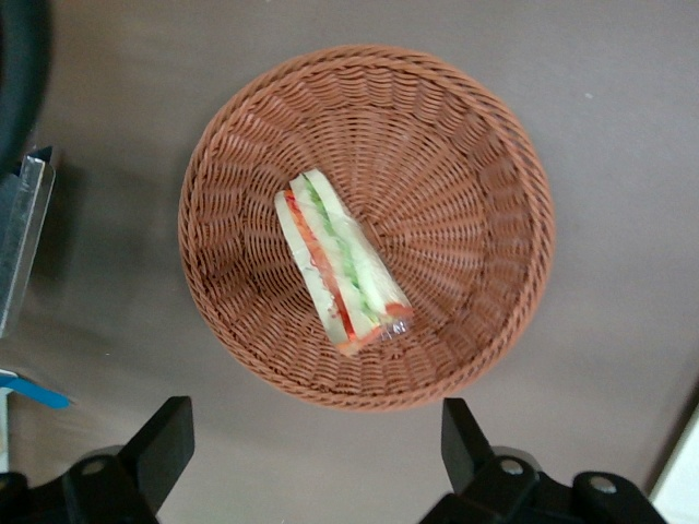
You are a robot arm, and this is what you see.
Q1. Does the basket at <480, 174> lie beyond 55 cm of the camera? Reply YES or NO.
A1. NO.

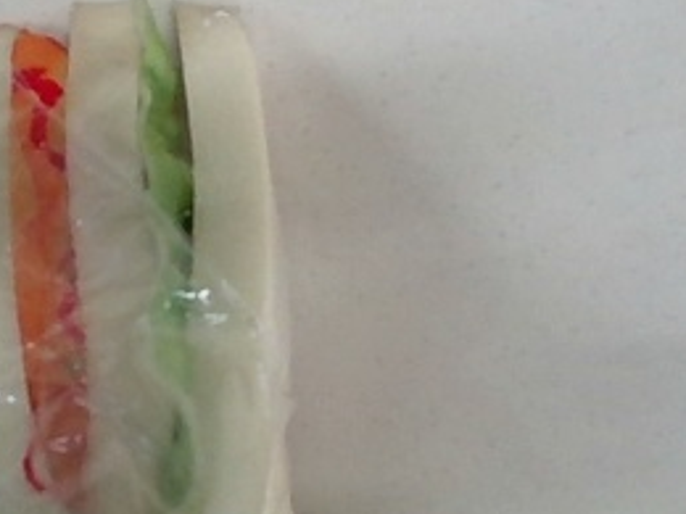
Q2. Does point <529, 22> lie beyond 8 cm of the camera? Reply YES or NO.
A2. YES.

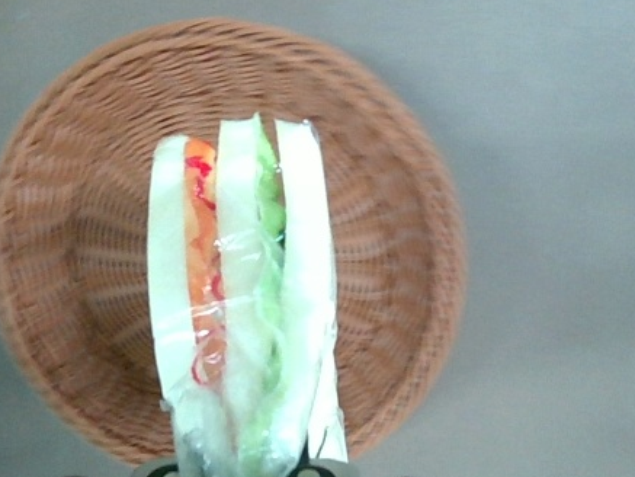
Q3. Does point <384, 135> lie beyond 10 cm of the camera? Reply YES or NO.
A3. YES.

